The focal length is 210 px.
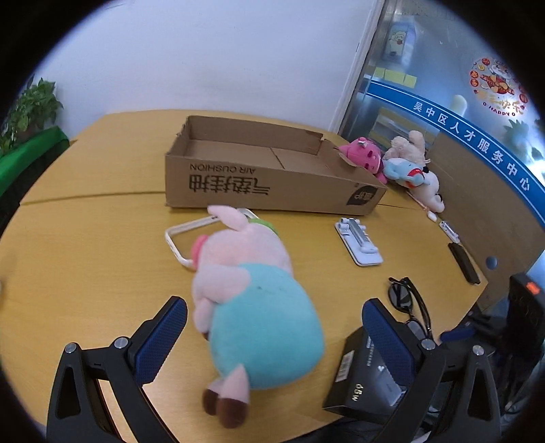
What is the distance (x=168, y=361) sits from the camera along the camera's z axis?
164mm

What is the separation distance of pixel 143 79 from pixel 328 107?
1.057 m

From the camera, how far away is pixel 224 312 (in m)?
0.142

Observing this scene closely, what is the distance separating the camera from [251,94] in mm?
911

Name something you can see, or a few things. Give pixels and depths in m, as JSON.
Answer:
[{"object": "white phone stand", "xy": [357, 244], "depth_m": 0.367}, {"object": "open cardboard box", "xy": [272, 170], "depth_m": 0.314}, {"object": "teal shirt", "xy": [252, 300], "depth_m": 0.144}]

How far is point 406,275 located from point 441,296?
120 millimetres

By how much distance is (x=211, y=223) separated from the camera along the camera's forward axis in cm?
32.1

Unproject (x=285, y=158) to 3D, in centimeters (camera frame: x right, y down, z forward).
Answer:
(3.6, -22.2, 57.5)

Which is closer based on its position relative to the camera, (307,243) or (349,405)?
(349,405)

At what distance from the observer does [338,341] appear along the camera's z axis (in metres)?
0.231

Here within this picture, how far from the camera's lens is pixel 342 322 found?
0.252 meters

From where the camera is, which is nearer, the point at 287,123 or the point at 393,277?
the point at 393,277

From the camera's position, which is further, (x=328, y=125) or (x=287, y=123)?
(x=328, y=125)

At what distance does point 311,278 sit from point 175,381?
22.3cm

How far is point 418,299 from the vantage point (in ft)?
0.920

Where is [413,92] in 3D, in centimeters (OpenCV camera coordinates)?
(70.9, -72.7, 69.6)

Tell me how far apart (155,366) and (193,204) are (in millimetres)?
284

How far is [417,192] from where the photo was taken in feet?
2.272
